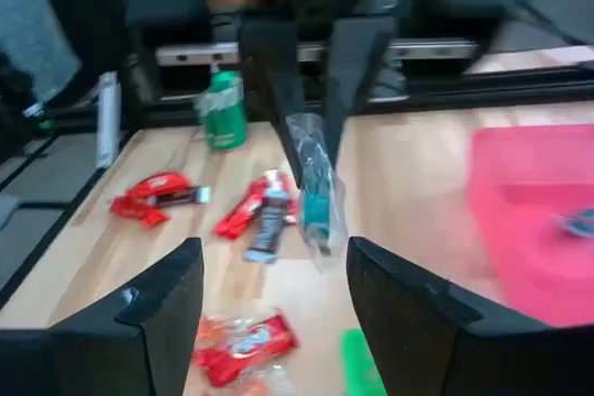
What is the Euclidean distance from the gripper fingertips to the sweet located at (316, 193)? 0.047 m
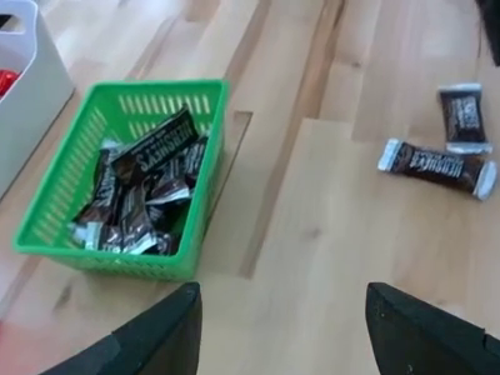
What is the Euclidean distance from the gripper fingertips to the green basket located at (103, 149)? 0.256 m
